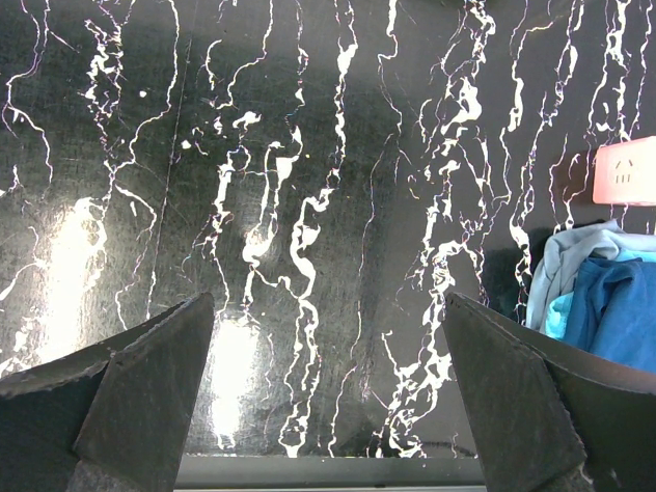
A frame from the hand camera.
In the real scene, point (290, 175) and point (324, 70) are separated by 9.5 centimetres, point to point.
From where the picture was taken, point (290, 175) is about 34.6 centimetres away.
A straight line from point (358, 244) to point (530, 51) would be 25.9 centimetres long.
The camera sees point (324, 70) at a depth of 34.8 centimetres.
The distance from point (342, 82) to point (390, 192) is 10.5 centimetres.
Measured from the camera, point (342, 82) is 35.2 centimetres away.
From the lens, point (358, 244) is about 36.5 centimetres away.
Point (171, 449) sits 11.1 centimetres from the camera.
